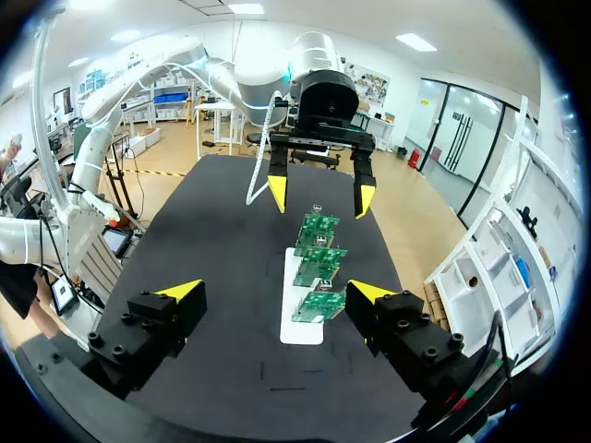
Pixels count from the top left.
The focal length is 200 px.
Query: What is the distance between the camera and the spot at column 346, row 279 in mm? Number only.
Result: 421
Query: How far into the scene is the spot at column 443, row 218, counting from the camera in mm? Number only.
Result: 2212
Query: By what amount is the spot at column 367, row 71 deeper than the spot at column 289, row 341 in mm? Number only.
Result: 2784
Query: Does the camera see the spot at column 259, row 177 from a shorter distance than the spot at column 332, row 219? (Y/N)
Result: N
Query: What is the distance between the camera and the spot at column 340, row 101 in mm? Number only.
Result: 184
